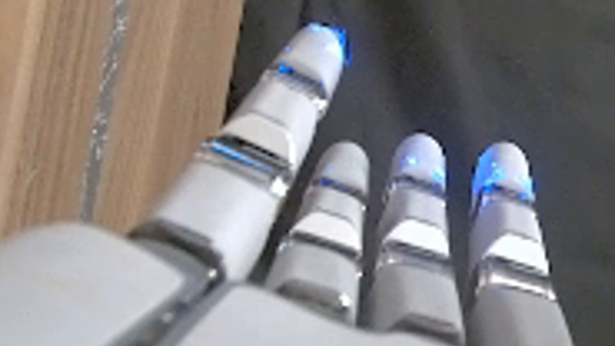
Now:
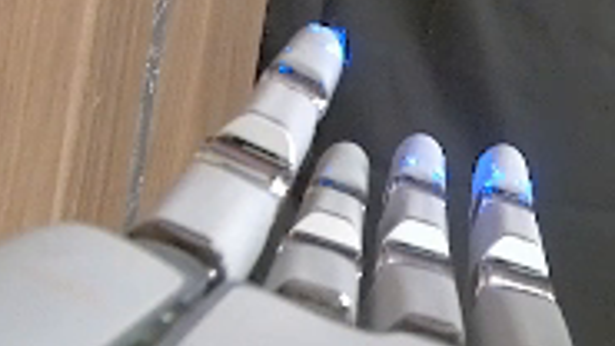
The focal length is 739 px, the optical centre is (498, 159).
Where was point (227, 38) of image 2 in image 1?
[189, 92]
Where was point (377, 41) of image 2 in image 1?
[349, 90]
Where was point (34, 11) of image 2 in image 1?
out of view
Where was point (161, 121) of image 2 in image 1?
[110, 186]
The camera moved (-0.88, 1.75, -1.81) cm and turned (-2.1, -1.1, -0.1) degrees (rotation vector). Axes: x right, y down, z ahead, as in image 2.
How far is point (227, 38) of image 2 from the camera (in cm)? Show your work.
Match in image 1: (189, 92)
Lens distortion: small, but non-square pixels can throw off triangulation
Depth ≈ 51.4 cm
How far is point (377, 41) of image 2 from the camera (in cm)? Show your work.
Match in image 1: (349, 90)
Lens distortion: small, but non-square pixels can throw off triangulation
Depth ≈ 65.6 cm
